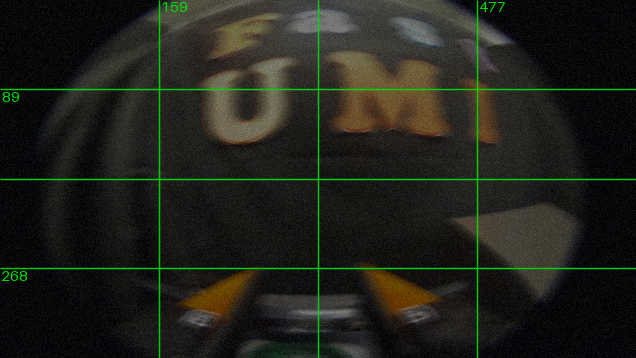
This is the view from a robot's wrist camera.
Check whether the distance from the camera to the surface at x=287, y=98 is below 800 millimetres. Yes
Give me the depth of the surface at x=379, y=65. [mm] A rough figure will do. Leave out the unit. 460
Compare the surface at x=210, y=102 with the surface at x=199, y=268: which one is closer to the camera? surface at x=210, y=102
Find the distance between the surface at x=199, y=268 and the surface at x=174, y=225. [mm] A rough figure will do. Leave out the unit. 252
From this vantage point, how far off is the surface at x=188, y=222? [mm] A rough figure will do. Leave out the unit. 593
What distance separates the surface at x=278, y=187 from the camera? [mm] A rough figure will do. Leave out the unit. 552
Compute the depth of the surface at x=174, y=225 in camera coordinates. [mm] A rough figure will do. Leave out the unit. 547
